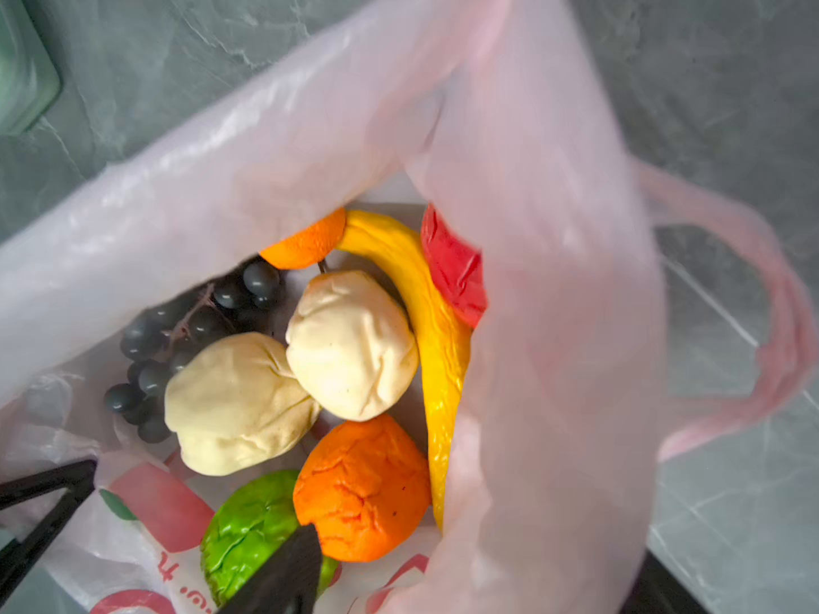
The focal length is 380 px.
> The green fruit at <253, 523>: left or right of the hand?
left
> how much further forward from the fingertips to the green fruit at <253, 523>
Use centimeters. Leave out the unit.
7.2
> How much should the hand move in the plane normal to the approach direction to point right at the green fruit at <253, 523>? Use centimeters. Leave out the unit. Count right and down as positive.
-10.3, 8.5
